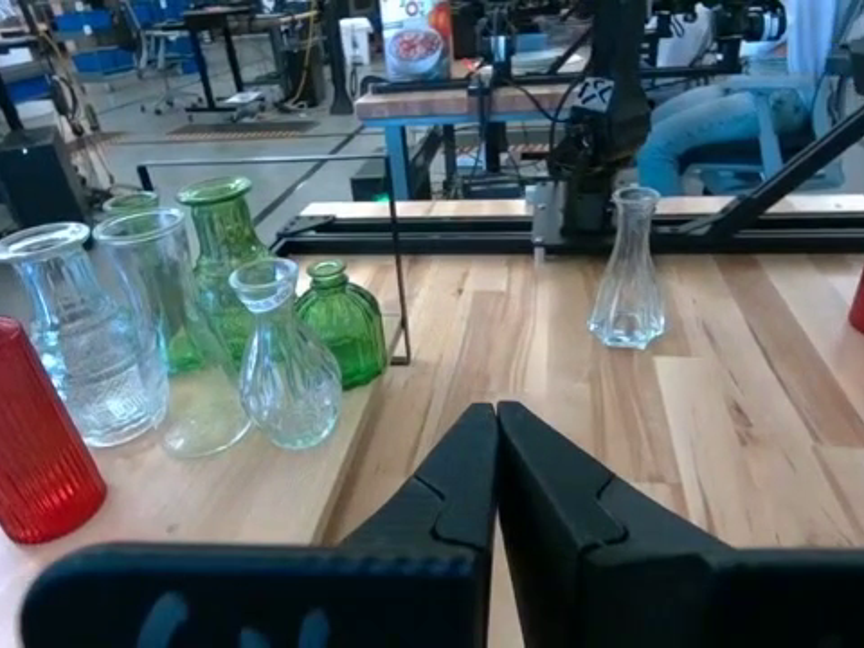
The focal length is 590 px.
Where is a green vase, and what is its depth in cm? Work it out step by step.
Position in the image: (337, 306)
Edge pixels: (312, 267), (379, 374)
Apparent size = √((379 - 312)² + (374 - 267)²) = 126 px
True size ≈ 8.9 cm
Distance from the camera = focal length · true size / apparent size = 590 · 8.9 / 126 = 41.7 cm
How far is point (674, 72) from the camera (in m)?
1.709
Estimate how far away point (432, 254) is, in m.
0.705
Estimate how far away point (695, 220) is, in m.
0.675
